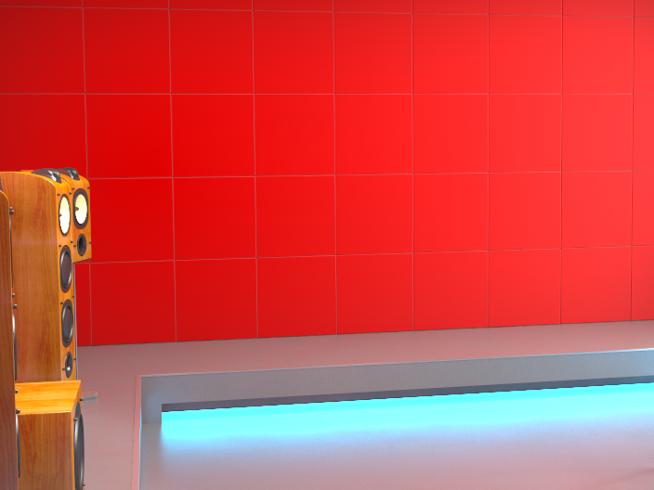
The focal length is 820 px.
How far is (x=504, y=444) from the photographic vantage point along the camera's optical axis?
3891 millimetres

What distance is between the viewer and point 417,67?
16.9 feet

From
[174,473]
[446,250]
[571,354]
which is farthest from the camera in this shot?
[446,250]

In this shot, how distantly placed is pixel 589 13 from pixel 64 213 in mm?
3775

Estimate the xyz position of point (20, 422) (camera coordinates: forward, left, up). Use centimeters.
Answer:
(228, 86, -50)

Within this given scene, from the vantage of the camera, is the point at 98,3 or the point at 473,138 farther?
the point at 473,138

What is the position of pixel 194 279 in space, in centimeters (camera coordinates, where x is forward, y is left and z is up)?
(497, 80, -21)

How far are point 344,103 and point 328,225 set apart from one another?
2.49 feet

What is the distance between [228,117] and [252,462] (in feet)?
7.12

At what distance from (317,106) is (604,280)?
2236mm

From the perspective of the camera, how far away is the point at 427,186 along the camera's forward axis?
5.24 meters

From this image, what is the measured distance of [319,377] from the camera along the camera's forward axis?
172 inches

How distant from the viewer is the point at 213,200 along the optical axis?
195 inches

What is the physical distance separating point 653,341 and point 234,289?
8.16 feet

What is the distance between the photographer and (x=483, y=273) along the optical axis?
17.6 ft

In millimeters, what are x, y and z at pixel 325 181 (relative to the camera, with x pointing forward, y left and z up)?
(5094, 10, 394)

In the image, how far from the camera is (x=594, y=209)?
5.50 metres

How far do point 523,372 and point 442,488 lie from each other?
4.65 feet

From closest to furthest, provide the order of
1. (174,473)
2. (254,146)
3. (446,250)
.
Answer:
(174,473) < (254,146) < (446,250)

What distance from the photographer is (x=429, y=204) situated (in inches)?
207

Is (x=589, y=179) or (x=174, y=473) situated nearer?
(x=174, y=473)

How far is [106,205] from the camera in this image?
4.82 m
